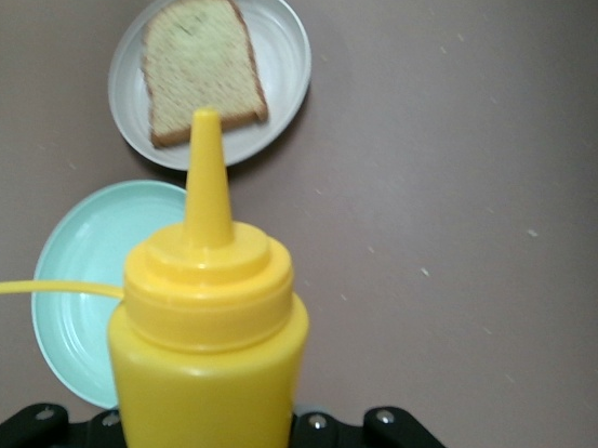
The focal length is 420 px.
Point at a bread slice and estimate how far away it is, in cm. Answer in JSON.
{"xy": [198, 64], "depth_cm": 40.3}
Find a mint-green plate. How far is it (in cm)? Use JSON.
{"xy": [87, 248], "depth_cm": 40.1}
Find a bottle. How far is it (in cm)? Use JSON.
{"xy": [207, 329], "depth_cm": 8.1}
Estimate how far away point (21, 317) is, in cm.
41.1
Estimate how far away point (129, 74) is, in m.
0.423
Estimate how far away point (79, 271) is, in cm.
39.7
